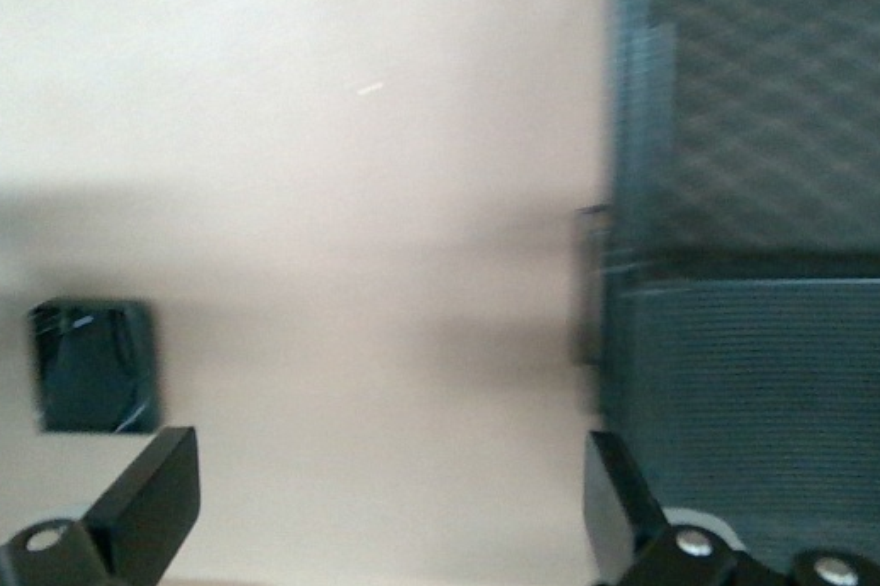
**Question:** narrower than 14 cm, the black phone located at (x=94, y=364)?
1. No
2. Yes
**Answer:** 2.

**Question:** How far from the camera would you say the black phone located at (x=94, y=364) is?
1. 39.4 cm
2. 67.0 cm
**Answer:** 1.

